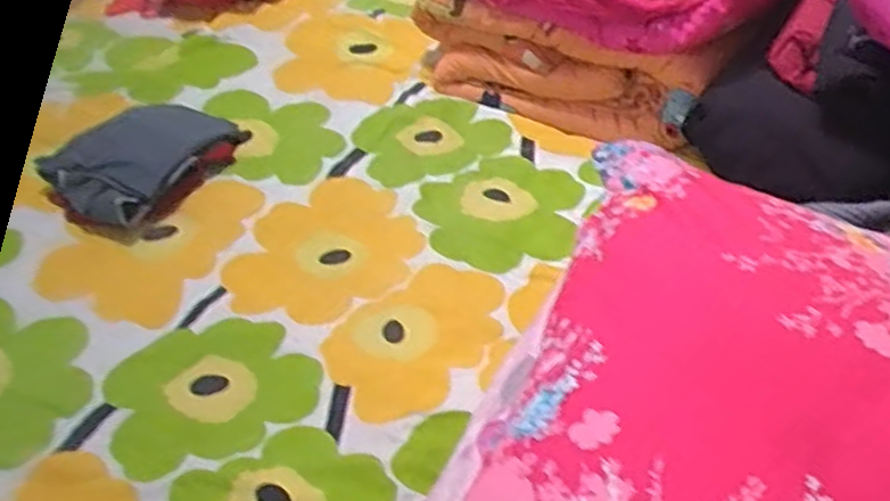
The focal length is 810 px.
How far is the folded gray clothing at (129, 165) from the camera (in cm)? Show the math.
Endpoints: (67, 220), (244, 129)
Real size ≈ 35.2 cm
Size in pixels = √((244 - 67)² + (220 - 129)²) = 199 px
Distance from the camera = focal length · real size / size in pixels = 810 · 35.2 / 199 = 143.3 cm
